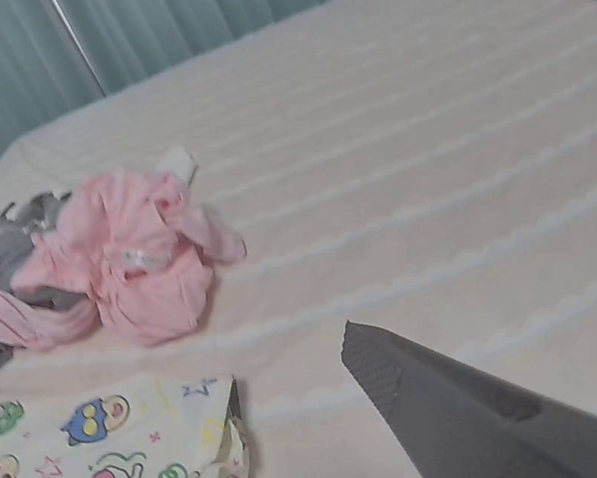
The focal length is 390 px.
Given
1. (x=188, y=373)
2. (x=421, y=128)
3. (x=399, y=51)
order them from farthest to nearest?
(x=399, y=51) > (x=421, y=128) > (x=188, y=373)

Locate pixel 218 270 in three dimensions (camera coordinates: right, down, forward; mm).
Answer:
(-87, 36, 433)

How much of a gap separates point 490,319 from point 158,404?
0.847 ft

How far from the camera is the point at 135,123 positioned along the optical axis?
876 millimetres

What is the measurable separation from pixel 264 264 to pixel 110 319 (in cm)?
17.5

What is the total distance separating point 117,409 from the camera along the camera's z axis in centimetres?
28.3

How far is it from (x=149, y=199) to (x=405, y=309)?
0.276 metres

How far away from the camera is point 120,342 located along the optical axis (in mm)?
389

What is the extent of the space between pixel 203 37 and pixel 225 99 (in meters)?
0.738

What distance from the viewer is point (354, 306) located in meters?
0.358

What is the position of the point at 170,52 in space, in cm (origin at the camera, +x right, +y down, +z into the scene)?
(-46.5, -72.0, 133.4)

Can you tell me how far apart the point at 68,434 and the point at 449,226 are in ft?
1.245

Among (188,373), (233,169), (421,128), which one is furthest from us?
(233,169)

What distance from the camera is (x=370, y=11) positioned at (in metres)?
0.907

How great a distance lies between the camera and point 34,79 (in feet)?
3.992

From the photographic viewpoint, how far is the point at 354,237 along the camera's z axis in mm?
415

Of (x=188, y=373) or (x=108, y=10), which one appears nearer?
(x=188, y=373)

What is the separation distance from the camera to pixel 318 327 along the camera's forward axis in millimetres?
353

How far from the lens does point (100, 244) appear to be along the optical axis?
1.272 ft

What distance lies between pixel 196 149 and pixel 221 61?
501 mm

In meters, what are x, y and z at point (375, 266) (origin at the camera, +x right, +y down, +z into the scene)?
(0.072, 0.026, 0.382)

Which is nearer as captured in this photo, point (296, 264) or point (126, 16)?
point (296, 264)

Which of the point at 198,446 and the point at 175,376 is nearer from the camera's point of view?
the point at 198,446
